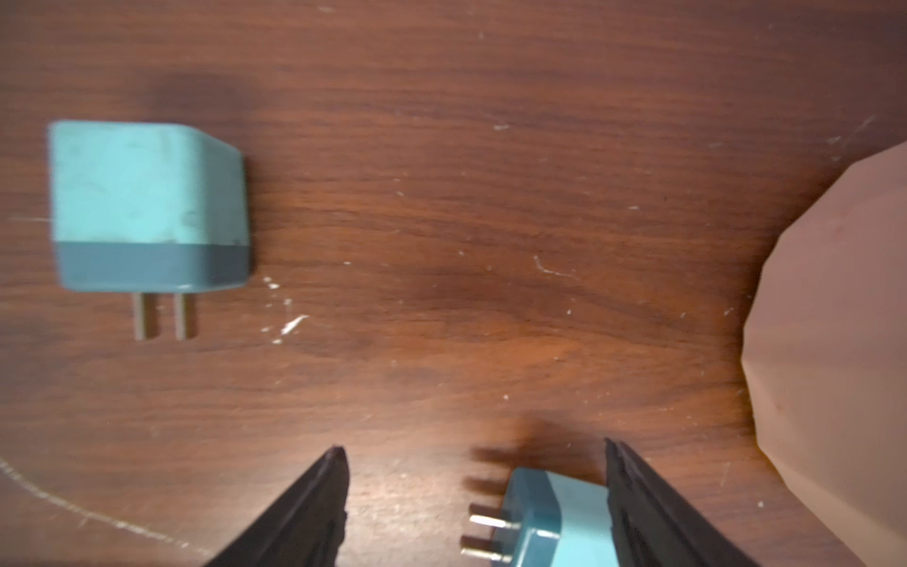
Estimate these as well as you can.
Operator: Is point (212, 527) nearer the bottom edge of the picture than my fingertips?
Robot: yes
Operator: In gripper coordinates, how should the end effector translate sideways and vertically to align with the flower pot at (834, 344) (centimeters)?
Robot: 11.1 centimeters to the right, 2.9 centimeters up
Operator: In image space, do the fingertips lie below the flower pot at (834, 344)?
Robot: yes
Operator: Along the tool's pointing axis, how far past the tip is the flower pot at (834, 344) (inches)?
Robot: 0.8 inches
